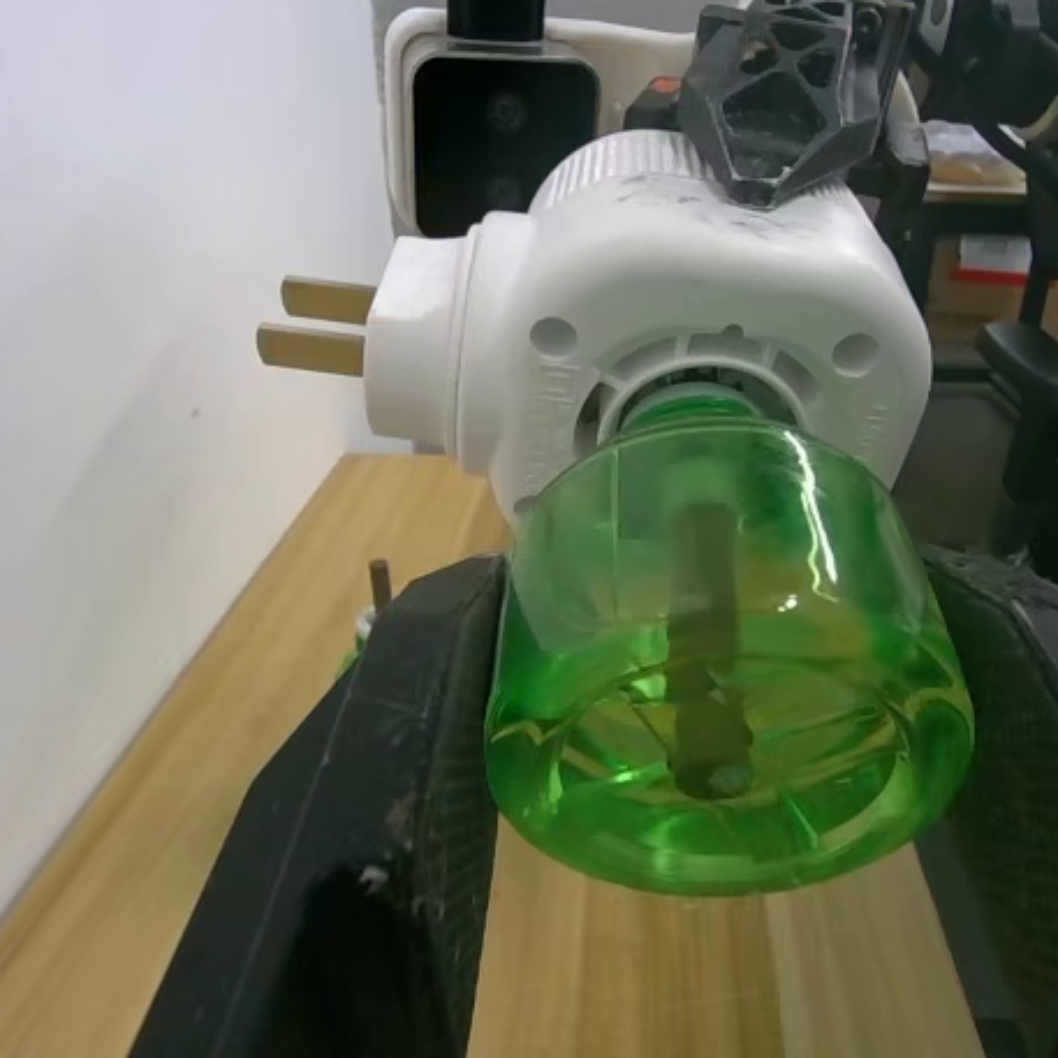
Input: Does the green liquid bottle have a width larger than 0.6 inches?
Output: Yes
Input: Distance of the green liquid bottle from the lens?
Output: 2.9 inches
